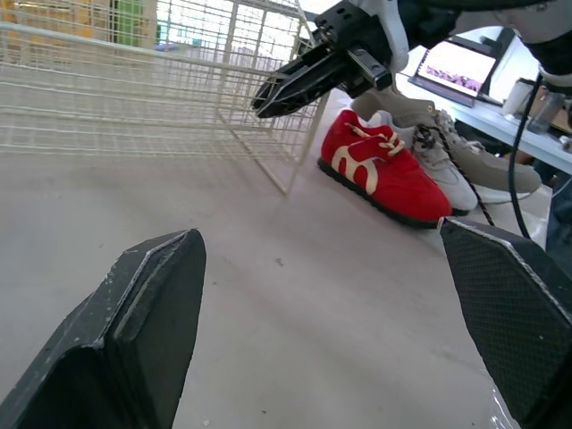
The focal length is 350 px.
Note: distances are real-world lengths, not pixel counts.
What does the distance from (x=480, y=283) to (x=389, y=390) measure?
0.406 ft

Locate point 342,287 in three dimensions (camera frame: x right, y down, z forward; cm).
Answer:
(3.7, 5.1, 23.9)

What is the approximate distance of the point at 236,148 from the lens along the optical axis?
1.237 ft

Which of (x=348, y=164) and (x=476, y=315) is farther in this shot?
(x=348, y=164)

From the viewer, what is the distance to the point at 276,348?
183 mm

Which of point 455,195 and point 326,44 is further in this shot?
point 455,195

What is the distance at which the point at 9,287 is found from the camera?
17.0cm

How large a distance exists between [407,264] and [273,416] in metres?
0.173

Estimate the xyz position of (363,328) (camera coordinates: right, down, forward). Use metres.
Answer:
(0.045, 0.070, 0.212)

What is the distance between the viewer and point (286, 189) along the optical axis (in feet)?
1.089

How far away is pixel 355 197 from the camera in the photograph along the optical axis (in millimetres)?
366

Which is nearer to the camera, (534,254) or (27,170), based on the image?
(534,254)

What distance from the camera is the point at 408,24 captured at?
265 mm

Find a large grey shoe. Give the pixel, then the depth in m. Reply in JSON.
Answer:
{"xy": [465, 148], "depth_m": 0.429}

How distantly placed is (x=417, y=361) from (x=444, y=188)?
0.239 metres

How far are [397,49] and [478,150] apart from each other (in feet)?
0.773

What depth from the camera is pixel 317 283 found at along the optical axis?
23.6 centimetres

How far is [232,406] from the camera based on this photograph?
0.497 ft
